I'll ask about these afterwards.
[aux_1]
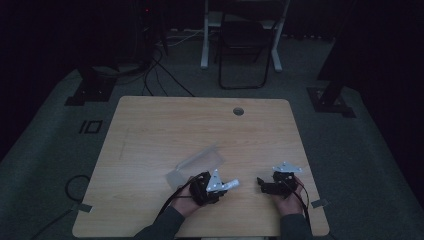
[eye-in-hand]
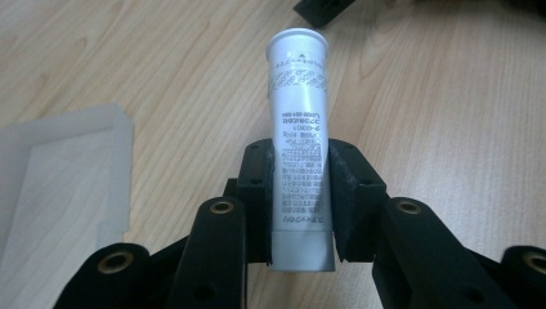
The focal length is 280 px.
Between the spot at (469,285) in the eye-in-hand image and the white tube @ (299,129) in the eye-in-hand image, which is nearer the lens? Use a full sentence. The nearer to the camera, of the white tube @ (299,129) in the eye-in-hand image and the spot at (469,285) in the eye-in-hand image, is the spot at (469,285) in the eye-in-hand image.
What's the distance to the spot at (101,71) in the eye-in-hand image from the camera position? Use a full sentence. The spot at (101,71) in the eye-in-hand image has a depth from the camera of 8.1 inches.
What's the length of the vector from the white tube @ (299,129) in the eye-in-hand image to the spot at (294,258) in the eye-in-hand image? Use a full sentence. The estimated distance from the spot at (294,258) in the eye-in-hand image to the white tube @ (299,129) in the eye-in-hand image is 1.7 inches.
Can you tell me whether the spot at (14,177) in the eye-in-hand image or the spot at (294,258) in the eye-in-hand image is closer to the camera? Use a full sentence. Out of the spot at (14,177) in the eye-in-hand image and the spot at (294,258) in the eye-in-hand image, closest to the camera is the spot at (294,258) in the eye-in-hand image.
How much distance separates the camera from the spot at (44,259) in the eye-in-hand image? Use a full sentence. The spot at (44,259) in the eye-in-hand image sits 5.6 inches from the camera.
